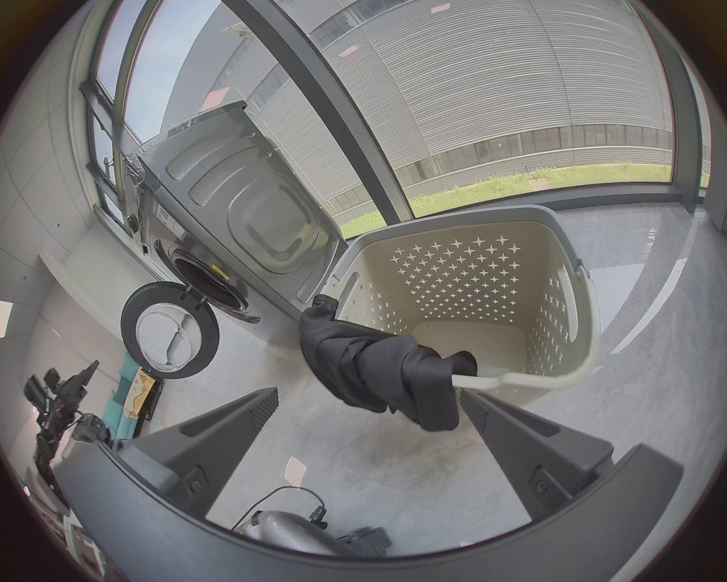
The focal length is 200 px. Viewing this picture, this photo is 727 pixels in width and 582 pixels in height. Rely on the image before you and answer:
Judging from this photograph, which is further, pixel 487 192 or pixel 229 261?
pixel 487 192

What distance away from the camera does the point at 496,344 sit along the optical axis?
0.446 metres

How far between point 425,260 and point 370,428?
47.0 centimetres

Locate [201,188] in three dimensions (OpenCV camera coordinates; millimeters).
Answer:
(-370, -232, 336)

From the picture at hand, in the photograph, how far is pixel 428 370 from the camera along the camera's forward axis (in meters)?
0.201

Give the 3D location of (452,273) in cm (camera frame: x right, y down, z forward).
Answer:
(19.0, -3.7, 40.0)

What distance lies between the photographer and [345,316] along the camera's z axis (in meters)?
0.396

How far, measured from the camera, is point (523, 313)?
36.9cm

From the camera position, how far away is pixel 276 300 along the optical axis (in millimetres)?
495

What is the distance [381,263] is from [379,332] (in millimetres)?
169

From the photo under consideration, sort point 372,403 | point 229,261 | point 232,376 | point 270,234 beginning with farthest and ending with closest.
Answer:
point 232,376
point 270,234
point 229,261
point 372,403

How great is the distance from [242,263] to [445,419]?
51.3 centimetres

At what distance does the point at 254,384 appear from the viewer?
0.866 meters

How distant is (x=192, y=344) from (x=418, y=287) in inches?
34.84

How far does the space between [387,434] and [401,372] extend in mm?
371

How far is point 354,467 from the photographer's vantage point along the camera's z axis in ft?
1.392

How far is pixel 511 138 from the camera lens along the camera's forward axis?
470mm

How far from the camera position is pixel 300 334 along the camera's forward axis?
0.965 feet

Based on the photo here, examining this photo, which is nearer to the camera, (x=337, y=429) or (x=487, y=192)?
(x=337, y=429)

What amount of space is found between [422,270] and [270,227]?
412 millimetres

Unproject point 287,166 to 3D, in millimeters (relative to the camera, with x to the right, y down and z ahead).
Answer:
(-245, -397, 542)

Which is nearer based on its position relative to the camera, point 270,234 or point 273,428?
point 270,234

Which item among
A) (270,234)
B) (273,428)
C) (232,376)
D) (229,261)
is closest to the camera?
(229,261)
